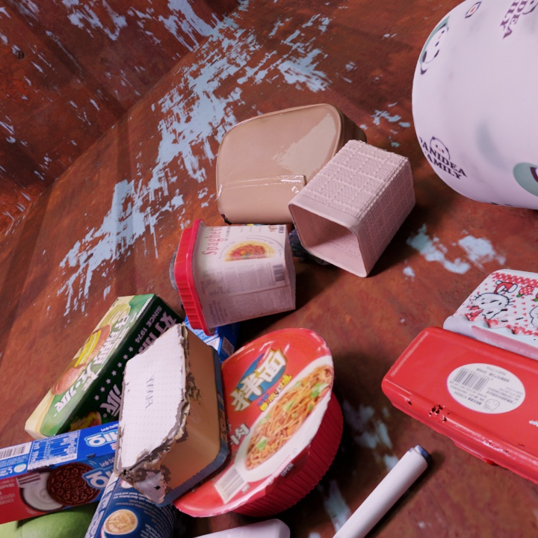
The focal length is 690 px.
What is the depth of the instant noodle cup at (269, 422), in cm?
61.2
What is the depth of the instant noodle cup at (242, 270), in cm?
80.0
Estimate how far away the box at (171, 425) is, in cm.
63.8
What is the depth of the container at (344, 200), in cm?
73.7
